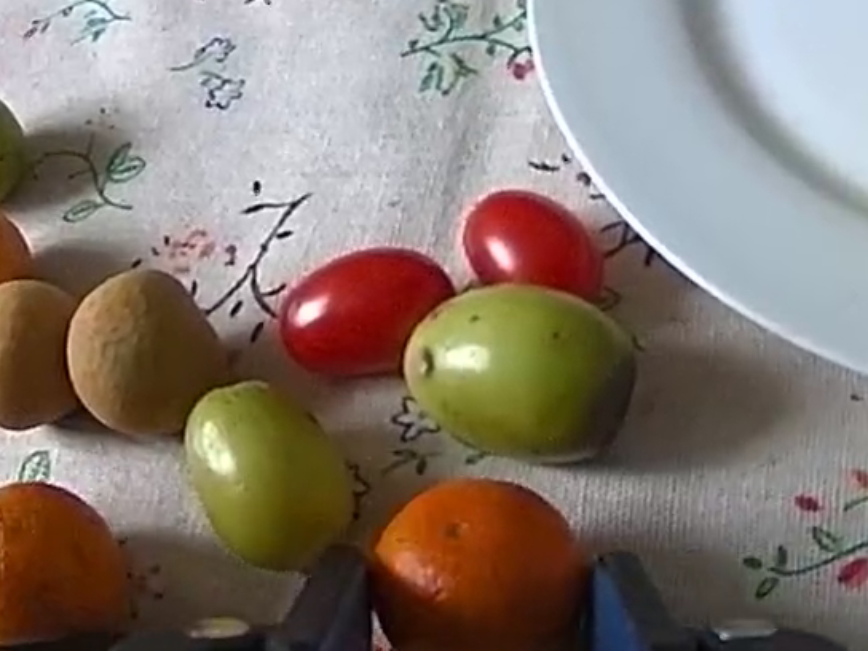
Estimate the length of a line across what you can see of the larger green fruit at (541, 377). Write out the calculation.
True size ≈ 3.5 cm
Endpoints: (405, 350), (630, 395)
Size in the image = √((630 − 405)² + (395 − 350)²) = 229 px
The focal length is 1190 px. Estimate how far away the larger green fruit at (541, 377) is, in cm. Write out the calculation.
Distance from the camera = focal length × true size ÷ size in the image = 1190 × 3.5 ÷ 229 = 18.2 cm
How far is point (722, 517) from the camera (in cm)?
17.5
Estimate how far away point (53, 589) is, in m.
0.171
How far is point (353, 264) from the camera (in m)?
0.202
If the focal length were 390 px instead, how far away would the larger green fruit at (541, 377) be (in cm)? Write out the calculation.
Distance from the camera = focal length × true size ÷ size in the image = 390 × 3.5 ÷ 229 = 6.0 cm
